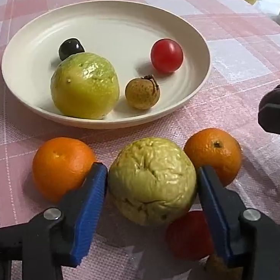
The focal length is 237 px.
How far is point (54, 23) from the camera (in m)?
0.272
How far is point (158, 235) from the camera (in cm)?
13.8
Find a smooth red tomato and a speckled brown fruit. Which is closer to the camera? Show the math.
Smooth red tomato: pixel (166, 55), depth ≈ 22.6 cm
Speckled brown fruit: pixel (141, 94), depth ≈ 18.9 cm
Depths: 18.9 < 22.6
Closer: speckled brown fruit
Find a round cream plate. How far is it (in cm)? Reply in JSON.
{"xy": [189, 36], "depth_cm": 26.8}
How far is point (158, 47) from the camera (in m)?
0.229
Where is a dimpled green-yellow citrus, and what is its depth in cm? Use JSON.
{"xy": [84, 85], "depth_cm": 15.6}
